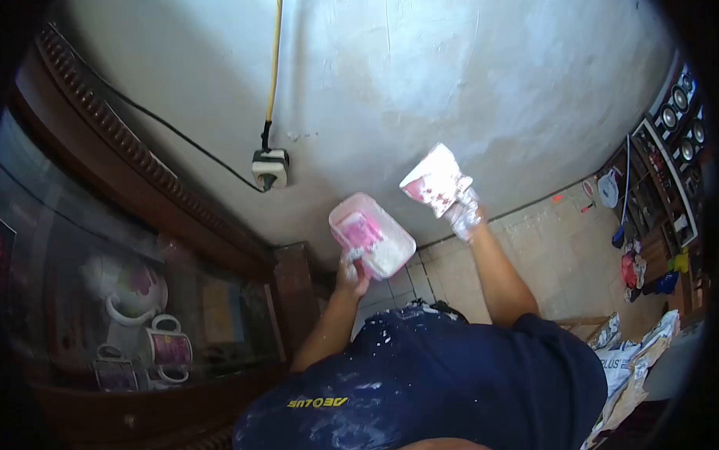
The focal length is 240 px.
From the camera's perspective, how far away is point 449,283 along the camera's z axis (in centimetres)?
140.1

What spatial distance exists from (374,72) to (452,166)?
24.1 centimetres

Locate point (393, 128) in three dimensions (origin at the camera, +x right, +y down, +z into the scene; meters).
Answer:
(0.075, -0.212, 0.494)

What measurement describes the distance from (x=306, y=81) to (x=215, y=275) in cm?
43.8

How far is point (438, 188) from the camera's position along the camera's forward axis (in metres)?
0.462

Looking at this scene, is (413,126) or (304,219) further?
(304,219)

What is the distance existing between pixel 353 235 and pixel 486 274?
0.319 metres

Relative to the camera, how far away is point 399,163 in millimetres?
628

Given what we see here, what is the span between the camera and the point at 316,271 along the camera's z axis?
992 mm

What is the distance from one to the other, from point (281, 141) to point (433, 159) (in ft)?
1.005

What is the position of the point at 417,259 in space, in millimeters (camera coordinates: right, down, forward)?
(371, 224, 1495)

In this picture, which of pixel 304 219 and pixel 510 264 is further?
pixel 304 219

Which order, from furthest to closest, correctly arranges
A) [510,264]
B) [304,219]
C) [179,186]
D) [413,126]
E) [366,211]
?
[304,219] → [366,211] → [413,126] → [510,264] → [179,186]

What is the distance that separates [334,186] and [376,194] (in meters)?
0.148

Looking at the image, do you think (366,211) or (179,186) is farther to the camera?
(366,211)

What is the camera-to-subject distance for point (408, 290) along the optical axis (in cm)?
137.9

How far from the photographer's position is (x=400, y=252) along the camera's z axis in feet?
1.839

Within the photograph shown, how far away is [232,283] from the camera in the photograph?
51.9 cm

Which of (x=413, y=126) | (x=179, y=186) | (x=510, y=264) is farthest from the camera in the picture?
(x=413, y=126)

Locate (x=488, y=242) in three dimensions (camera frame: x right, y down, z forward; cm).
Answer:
(25.0, 3.5, 41.7)

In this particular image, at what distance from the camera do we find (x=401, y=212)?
2.997ft

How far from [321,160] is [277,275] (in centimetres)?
44.2

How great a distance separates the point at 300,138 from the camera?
0.447 meters
